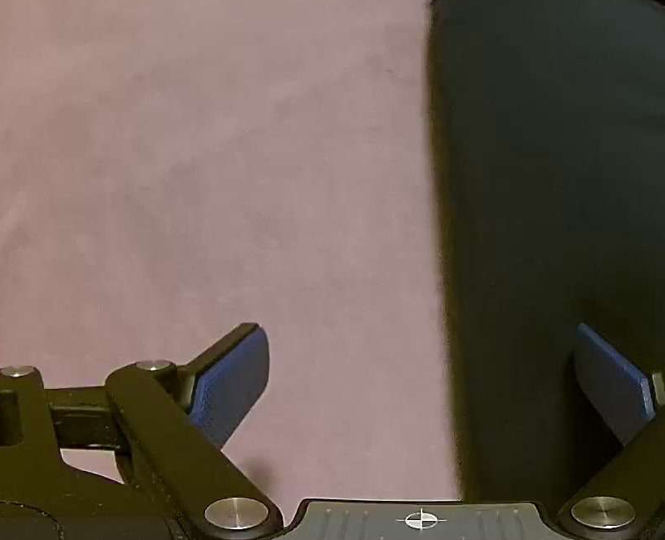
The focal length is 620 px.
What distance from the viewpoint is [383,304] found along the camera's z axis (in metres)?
0.237

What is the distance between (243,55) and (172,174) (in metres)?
0.094

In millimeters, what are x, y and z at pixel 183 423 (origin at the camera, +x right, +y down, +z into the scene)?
(-22, 22, 87)

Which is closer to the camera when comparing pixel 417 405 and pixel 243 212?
pixel 417 405

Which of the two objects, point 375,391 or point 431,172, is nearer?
point 375,391

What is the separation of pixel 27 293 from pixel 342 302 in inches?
5.09

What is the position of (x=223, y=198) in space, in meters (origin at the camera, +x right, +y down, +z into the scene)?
(-0.048, -0.030, 0.266)

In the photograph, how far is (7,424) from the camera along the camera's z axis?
0.293ft

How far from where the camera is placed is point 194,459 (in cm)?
7.8

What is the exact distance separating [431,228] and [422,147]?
0.049 m

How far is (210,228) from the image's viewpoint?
258 mm

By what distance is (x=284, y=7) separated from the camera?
35.7cm

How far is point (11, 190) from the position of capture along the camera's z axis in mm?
265

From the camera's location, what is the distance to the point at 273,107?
30.1 centimetres

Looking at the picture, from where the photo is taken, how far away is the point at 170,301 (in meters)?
0.237

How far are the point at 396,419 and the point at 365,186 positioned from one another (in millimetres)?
108

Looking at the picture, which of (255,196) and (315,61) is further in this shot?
(315,61)

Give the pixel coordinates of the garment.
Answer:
(650, 133)
